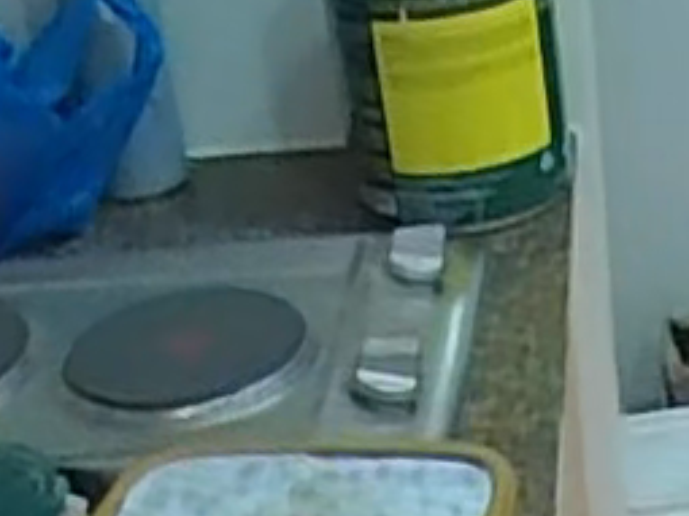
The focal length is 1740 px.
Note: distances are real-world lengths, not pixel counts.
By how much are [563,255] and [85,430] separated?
361mm

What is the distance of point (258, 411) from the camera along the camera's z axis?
1028mm

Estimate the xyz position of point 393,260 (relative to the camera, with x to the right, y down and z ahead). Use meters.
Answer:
(0.032, 0.002, 1.126)

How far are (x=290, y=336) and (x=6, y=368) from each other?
0.19m

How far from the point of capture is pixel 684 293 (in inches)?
85.30

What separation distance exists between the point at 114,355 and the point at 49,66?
0.899ft

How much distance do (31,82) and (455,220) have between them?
12.91 inches

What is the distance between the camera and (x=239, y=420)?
3.364 feet

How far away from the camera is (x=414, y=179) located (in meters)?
1.26

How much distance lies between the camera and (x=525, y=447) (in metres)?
0.98

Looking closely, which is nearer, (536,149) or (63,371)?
(63,371)

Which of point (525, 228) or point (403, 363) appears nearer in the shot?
point (403, 363)

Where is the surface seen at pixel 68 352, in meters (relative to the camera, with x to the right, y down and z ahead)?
(-0.180, 0.062, 1.155)

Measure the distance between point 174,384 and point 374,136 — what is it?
11.09 inches

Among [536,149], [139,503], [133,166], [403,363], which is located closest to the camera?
[139,503]

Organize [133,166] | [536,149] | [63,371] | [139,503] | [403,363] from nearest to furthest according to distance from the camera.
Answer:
[139,503], [403,363], [63,371], [536,149], [133,166]

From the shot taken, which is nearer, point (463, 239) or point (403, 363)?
point (403, 363)

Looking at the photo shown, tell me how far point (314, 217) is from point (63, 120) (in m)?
0.20

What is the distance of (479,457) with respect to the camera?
2.786 feet

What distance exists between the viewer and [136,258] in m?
1.24

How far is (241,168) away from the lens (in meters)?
1.40

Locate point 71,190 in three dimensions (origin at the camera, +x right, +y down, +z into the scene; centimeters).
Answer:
(-19.6, -4.9, 126.8)

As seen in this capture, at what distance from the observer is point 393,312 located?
111.9cm
